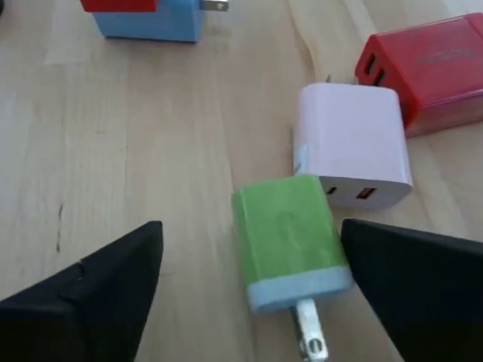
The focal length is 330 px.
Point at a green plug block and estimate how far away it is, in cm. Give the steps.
Position in the image: (288, 241)
Endpoints: (272, 180), (303, 304)
Apparent size = √((303 - 272)² + (304 - 180)²) = 128 px
Physical size ≈ 4.0 cm
Depth = focal length × physical size / apparent size = 330 × 4.0 / 128 = 10.3 cm
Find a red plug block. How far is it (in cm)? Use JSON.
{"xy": [439, 70], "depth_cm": 13.6}
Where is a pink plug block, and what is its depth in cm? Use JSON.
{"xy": [353, 146], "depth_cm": 12.1}
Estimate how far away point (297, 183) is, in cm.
10.8
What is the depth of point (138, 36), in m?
0.178
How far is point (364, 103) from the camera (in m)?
0.129
